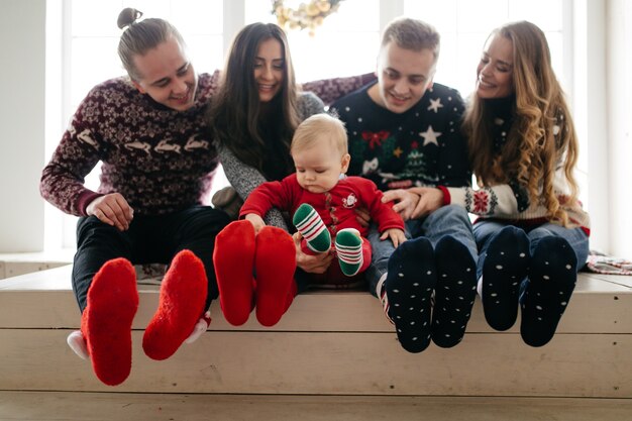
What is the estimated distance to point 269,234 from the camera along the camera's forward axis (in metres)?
0.98

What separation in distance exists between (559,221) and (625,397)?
1.47 ft

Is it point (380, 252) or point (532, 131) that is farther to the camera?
point (532, 131)

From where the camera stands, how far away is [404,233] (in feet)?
4.16

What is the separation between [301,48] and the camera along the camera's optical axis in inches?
88.4

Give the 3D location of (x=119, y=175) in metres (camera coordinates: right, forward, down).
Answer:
(-0.53, 1.51, -0.10)

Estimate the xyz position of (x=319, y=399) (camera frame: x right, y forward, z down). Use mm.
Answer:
(7, 1140, 386)

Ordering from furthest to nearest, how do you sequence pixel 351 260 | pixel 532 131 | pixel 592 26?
pixel 592 26, pixel 532 131, pixel 351 260

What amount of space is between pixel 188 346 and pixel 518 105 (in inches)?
38.7

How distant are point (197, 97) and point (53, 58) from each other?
1.04m

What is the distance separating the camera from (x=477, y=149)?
1.51 m

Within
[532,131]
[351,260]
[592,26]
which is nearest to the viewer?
[351,260]

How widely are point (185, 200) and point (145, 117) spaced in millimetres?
245

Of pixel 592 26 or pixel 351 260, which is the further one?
pixel 592 26

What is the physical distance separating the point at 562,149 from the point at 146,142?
1087 mm

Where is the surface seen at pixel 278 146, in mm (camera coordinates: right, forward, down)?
(-103, 1522, -174)

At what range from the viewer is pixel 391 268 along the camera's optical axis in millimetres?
968

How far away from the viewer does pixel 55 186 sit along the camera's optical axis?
1.37 m

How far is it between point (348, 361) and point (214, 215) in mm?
491

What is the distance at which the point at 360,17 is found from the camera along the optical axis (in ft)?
7.43

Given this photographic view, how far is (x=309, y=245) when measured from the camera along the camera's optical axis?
3.59ft

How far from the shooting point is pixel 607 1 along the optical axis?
80.2 inches
